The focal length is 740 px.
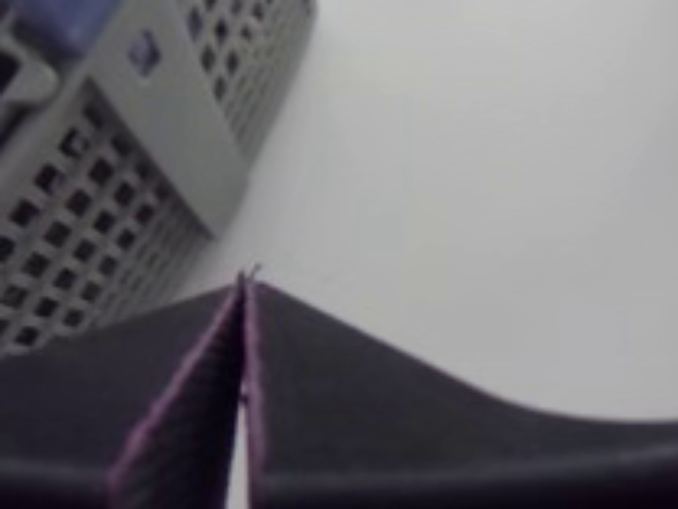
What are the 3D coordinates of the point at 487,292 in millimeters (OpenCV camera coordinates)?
(42, 12, 210)

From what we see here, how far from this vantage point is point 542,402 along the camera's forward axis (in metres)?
0.203

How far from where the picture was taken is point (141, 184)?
0.156 meters

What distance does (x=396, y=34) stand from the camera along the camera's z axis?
0.746 feet

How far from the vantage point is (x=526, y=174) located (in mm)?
216

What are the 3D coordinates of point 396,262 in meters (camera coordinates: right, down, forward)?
(0.016, 0.003, 0.212)

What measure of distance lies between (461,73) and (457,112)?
0.013m

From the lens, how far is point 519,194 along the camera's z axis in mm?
215

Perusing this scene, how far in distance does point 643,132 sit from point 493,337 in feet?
0.264

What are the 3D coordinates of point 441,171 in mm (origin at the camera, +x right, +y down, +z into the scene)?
(31, -24, 218)

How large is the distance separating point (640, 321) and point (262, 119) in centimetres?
12.6

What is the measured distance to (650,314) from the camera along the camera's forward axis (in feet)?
0.676

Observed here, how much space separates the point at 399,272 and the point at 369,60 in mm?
68

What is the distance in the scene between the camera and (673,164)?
21.5 cm

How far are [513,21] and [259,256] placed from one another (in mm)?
111

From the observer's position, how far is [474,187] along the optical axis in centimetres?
21.6

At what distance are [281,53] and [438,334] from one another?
91 mm

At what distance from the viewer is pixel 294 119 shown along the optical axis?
0.729 ft
